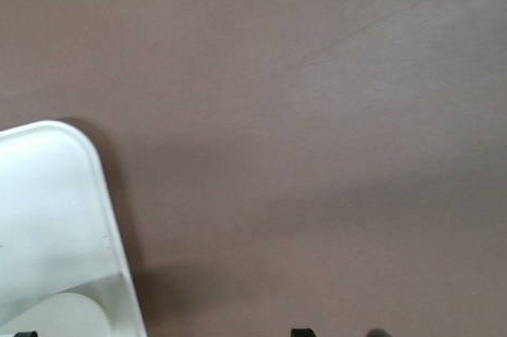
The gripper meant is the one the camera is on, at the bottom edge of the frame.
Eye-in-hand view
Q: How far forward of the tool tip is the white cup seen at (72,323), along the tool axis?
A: approx. 87 millimetres
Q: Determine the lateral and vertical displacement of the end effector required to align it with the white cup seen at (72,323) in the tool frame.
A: left by 61 millimetres, down by 35 millimetres
